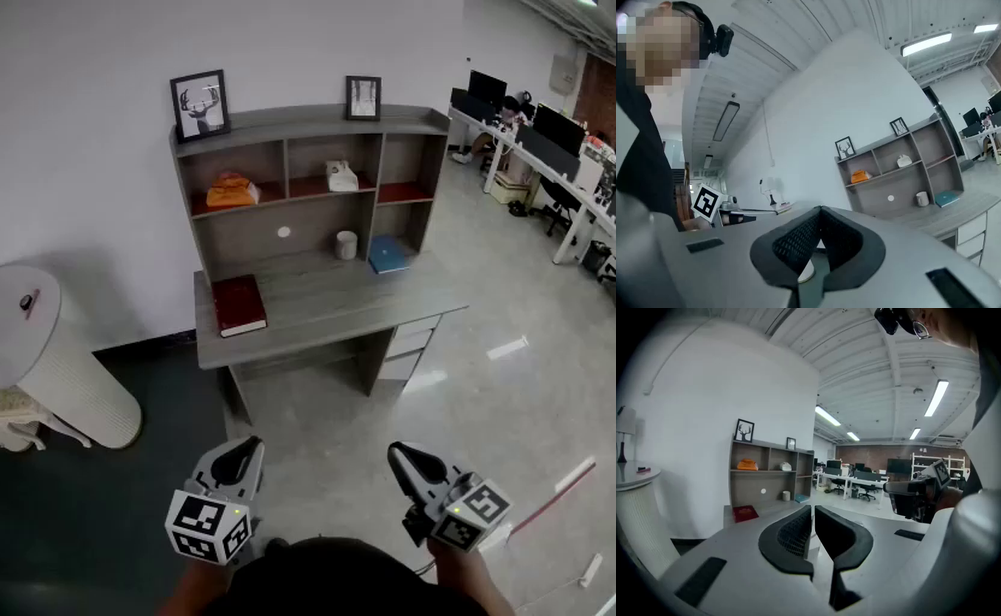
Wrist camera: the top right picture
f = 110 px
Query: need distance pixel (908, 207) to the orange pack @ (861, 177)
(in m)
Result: 0.475 metres
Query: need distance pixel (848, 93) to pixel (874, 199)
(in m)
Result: 1.058 metres
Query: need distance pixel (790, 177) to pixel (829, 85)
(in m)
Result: 1.215 metres
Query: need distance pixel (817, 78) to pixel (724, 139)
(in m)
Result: 2.760 metres
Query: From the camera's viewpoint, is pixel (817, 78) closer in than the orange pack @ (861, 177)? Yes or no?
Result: no
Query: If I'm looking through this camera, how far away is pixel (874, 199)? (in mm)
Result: 817 millimetres
